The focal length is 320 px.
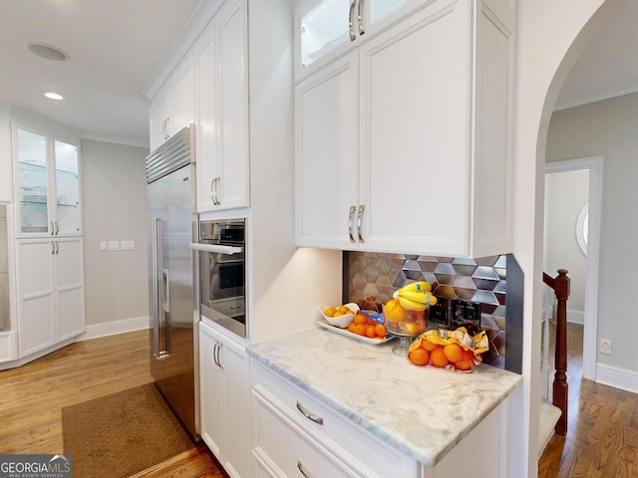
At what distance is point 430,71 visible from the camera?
104 cm

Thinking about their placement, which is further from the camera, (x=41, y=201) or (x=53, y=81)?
(x=41, y=201)

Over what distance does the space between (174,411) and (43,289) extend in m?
2.27

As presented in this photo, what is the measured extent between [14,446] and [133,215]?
112 inches

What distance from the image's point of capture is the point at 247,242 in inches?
59.2

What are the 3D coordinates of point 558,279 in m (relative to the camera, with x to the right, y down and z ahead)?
(1.65, 0.28, 2.19)

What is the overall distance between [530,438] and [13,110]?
15.1 ft

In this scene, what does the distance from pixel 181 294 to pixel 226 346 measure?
0.61 metres

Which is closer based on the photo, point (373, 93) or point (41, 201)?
point (373, 93)

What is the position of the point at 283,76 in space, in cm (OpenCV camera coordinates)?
(-17, -80, 156)

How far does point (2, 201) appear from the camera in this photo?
9.90ft

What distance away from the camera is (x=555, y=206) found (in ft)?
16.1

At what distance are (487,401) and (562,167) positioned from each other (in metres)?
2.94

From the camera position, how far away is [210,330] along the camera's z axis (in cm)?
183

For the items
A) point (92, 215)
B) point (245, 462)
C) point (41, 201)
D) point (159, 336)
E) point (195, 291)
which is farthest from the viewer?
point (92, 215)

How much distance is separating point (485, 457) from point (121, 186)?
15.4 feet

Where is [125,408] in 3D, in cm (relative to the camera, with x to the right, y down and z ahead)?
(-150, 131, 246)

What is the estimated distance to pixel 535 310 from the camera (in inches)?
45.6

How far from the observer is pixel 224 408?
67.2 inches

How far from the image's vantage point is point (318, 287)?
1.74 m

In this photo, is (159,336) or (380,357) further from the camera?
(159,336)

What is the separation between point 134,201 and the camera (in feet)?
14.1

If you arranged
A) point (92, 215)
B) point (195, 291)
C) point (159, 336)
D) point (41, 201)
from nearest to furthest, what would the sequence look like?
point (195, 291) < point (159, 336) < point (41, 201) < point (92, 215)
